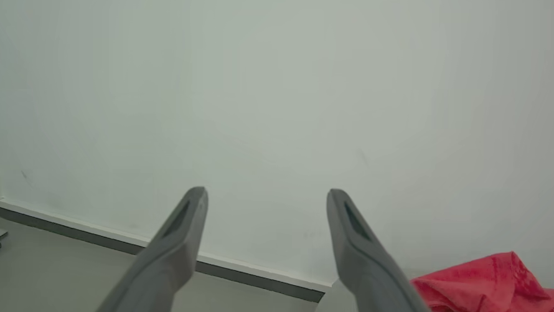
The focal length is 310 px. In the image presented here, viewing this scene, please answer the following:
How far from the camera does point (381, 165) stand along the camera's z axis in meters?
0.658

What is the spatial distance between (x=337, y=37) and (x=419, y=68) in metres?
0.166

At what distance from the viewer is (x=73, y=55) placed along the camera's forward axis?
702mm

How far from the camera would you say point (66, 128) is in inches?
30.23

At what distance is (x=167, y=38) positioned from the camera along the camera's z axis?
0.654 metres

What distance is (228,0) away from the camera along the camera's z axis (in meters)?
0.611

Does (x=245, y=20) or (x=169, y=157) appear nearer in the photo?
(x=245, y=20)

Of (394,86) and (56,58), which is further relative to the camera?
(56,58)

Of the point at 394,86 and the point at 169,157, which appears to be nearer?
the point at 394,86

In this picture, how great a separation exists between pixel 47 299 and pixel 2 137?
0.469 m

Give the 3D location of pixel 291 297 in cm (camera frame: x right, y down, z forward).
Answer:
(3.7, 39.1, 80.9)

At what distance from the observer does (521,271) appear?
318 millimetres

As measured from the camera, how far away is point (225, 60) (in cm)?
64.8

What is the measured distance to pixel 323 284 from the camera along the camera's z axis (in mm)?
774

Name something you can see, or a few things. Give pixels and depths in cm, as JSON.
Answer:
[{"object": "clothing", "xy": [502, 302], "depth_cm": 26.8}]

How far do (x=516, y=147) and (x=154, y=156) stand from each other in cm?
78.9

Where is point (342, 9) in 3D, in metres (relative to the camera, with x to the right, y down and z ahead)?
(0.119, -0.269, 0.581)

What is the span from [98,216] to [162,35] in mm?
538
